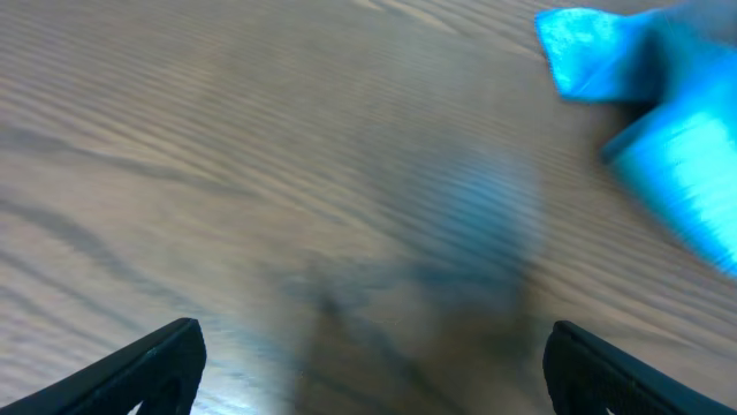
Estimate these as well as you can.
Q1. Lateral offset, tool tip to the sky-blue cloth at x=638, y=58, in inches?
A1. 7.5in to the right

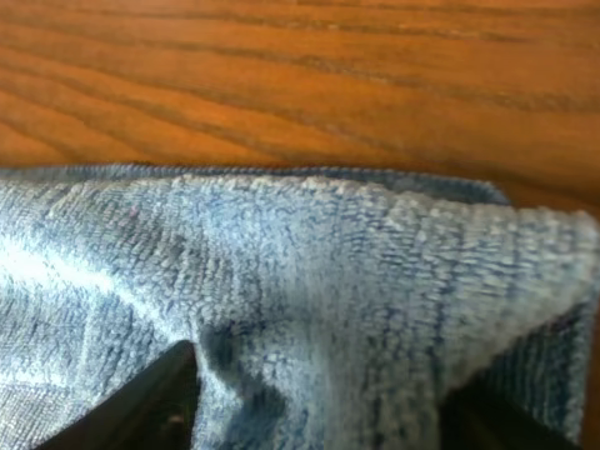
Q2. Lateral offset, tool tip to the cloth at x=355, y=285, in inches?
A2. 0.5in to the right

